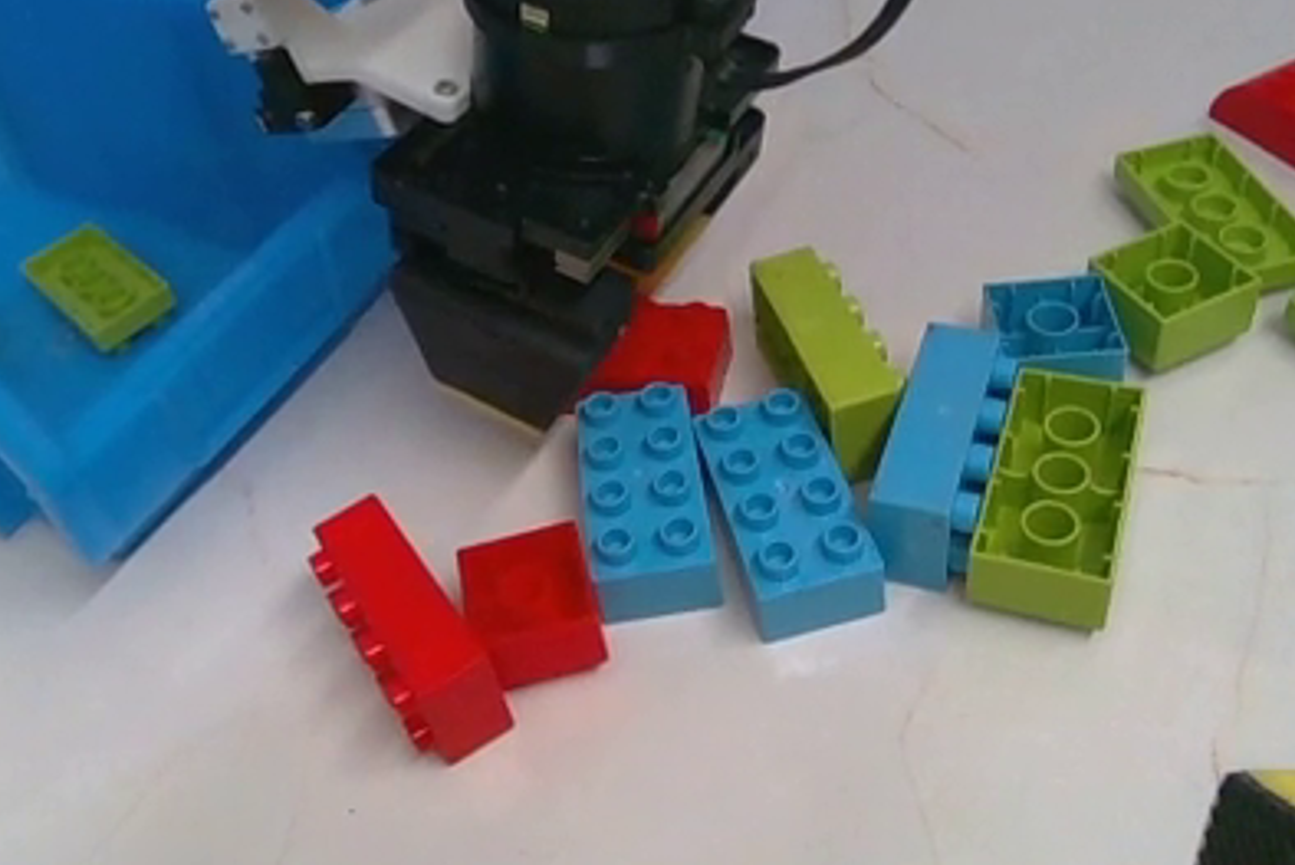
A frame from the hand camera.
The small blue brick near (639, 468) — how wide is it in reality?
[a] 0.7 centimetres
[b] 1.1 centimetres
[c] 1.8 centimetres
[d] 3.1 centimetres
d
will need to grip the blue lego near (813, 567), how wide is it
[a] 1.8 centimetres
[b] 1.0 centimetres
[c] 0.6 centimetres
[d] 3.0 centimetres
d
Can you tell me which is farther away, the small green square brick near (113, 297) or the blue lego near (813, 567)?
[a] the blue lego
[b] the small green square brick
b
